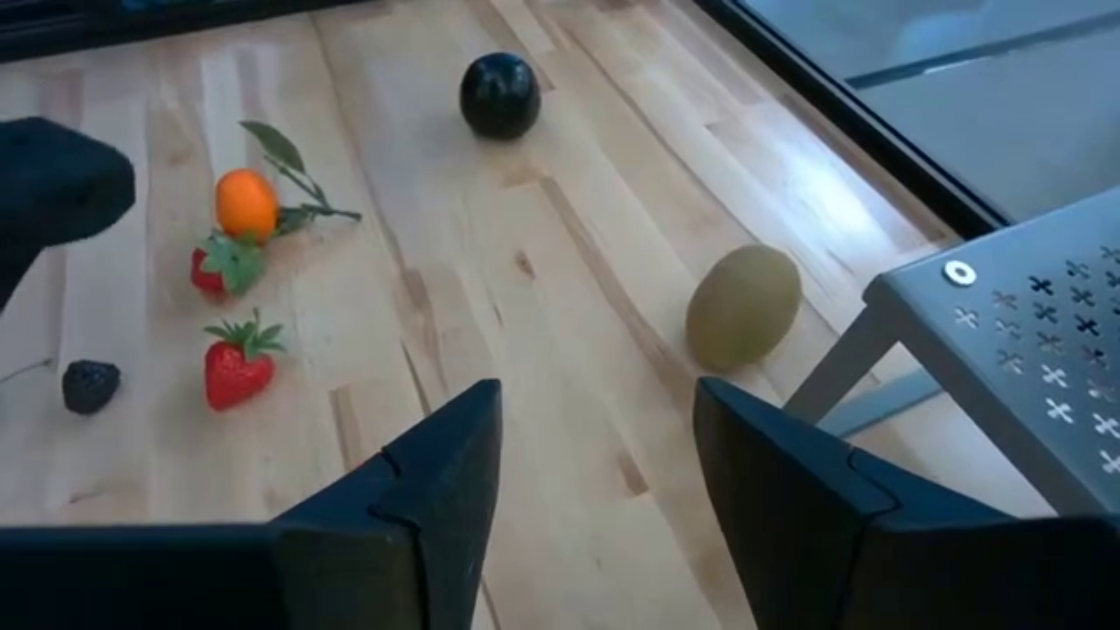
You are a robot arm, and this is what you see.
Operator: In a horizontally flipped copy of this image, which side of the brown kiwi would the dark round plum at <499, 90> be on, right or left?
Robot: right
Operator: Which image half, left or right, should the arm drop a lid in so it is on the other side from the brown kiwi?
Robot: left
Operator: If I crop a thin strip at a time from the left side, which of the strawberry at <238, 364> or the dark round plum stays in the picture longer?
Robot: the dark round plum
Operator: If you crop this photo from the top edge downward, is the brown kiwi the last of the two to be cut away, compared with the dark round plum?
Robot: yes
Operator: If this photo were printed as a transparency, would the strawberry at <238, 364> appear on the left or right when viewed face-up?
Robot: left
